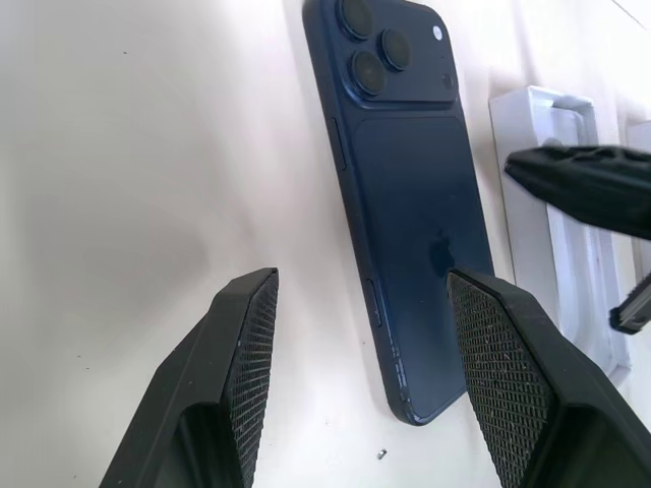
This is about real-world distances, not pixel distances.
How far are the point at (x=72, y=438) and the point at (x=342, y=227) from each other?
3.8 in

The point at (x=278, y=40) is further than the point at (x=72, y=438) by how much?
My estimate is 1.7 in.

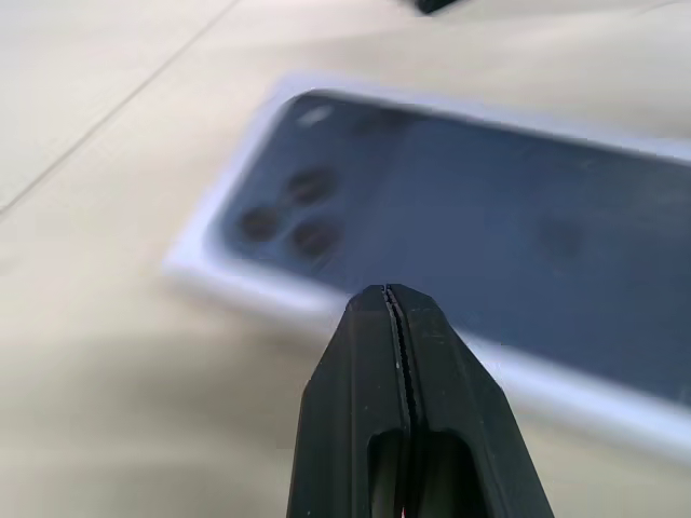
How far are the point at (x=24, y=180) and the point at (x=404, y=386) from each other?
8.5 in

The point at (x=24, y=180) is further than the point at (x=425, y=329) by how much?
My estimate is 4.9 in.

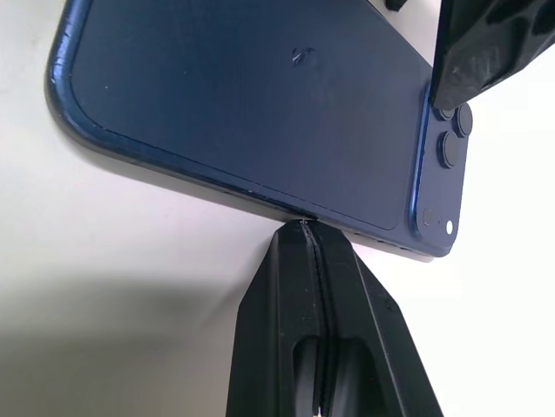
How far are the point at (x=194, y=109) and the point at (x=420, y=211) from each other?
3.6 in

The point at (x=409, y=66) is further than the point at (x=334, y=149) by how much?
My estimate is 1.3 in.

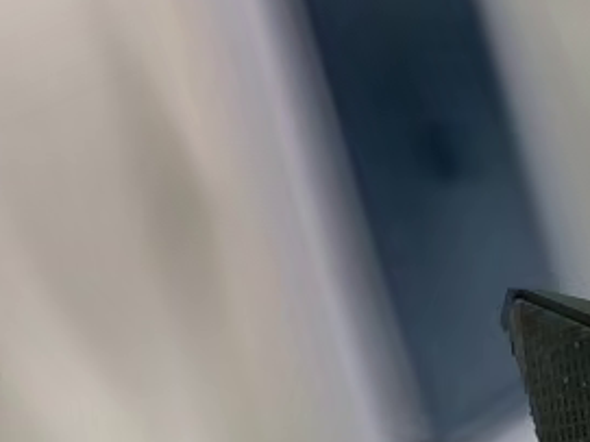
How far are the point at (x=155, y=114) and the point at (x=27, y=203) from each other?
1.3 in

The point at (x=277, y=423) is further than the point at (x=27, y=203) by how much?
My estimate is 1.1 in.

